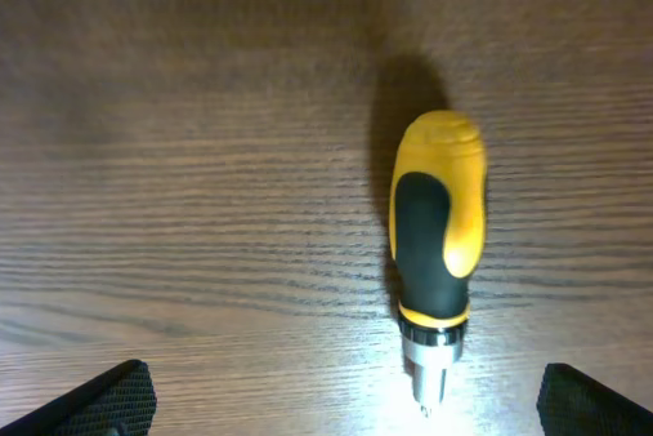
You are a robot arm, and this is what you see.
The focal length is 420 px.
Q: is the black-and-yellow screwdriver located at (439, 179) left of the jaws
A: No
Q: Per the end effector's camera, does it need to go up or down to point at the black-and-yellow screwdriver located at (439, 179)?
A: up
Q: Along the approach direction, how far is the black-and-yellow screwdriver located at (439, 179) past the fingertips, in cm? Just the number.
A: 4.0
